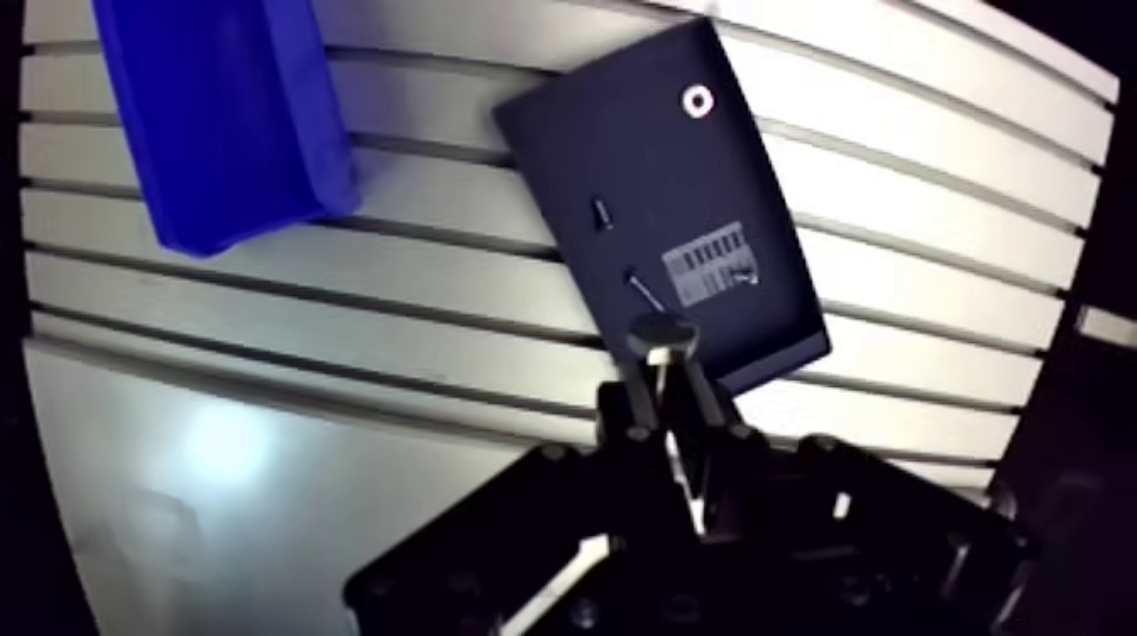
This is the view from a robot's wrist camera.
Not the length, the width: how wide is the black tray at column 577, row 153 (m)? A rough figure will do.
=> About 0.13m across.
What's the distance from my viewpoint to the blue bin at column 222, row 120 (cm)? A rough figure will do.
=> I'd say 35cm.
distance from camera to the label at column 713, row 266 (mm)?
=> It's 372mm away.
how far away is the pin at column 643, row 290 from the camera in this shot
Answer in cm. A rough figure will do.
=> The camera is 37cm from the pin at column 643, row 290.
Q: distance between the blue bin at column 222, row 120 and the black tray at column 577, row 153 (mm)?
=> roughly 216mm
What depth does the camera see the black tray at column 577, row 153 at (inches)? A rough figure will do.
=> I'd say 14in.
